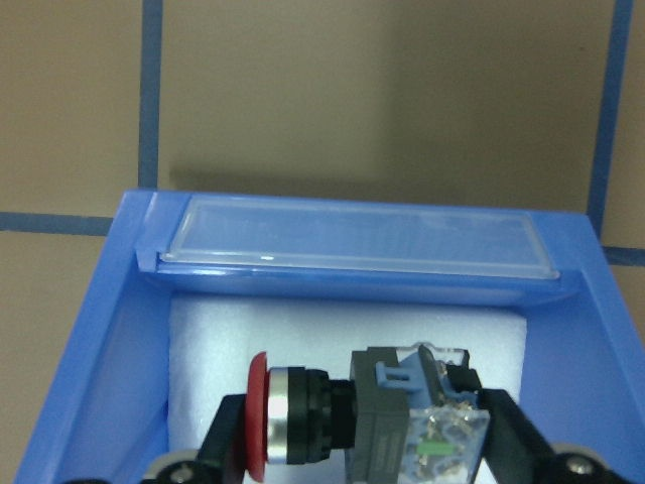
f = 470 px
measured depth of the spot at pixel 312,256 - 7.9 in
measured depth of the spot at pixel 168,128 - 10.1 in
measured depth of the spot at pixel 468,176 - 10.5 in
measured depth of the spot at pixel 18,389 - 10.7 in
